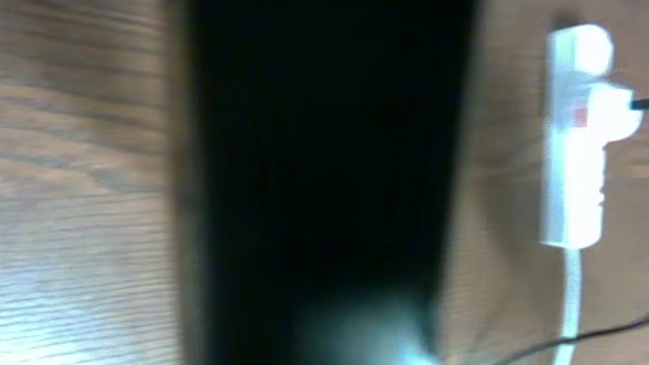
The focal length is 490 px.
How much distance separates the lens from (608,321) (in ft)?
1.89

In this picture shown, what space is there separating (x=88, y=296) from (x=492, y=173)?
333 mm

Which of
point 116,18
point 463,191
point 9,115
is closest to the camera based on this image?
point 9,115

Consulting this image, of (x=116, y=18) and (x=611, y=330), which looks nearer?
(x=116, y=18)

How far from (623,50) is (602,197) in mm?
162

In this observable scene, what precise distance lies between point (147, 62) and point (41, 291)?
13.0 cm

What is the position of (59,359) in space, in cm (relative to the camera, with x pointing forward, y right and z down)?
(23.9, -13.6, 9.1)

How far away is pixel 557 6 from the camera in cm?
48.2

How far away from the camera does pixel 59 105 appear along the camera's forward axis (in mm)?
237

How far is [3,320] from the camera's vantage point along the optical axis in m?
0.22

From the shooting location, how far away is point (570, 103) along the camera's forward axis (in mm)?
453

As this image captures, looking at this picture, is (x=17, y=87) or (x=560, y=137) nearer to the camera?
(x=17, y=87)

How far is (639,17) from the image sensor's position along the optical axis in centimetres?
57.6

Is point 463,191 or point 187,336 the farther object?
point 463,191

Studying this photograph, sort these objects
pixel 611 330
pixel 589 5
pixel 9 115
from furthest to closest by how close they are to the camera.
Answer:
pixel 611 330 → pixel 589 5 → pixel 9 115

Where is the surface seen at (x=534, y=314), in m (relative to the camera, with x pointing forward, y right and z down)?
(0.483, 0.204, 0.129)

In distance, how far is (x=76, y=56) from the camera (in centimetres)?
24.1

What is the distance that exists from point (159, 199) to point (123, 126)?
43mm

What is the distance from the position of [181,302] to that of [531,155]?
34.7cm

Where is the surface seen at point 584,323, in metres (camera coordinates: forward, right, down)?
(0.541, 0.282, 0.154)

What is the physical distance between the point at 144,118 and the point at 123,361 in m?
0.13

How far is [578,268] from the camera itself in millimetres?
528

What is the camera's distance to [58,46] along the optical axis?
0.24 m
